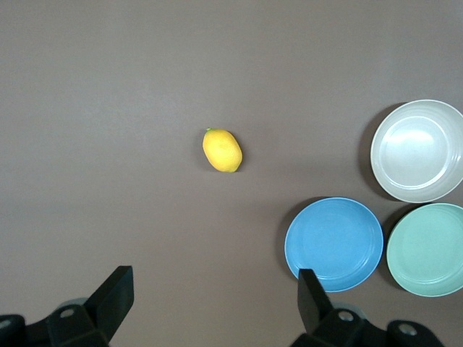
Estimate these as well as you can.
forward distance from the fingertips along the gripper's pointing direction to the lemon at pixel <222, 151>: 34 cm
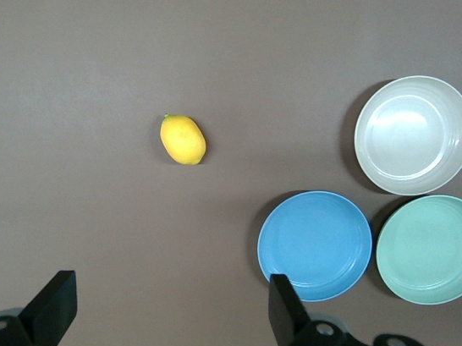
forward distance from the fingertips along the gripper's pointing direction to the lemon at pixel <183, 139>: 35 cm
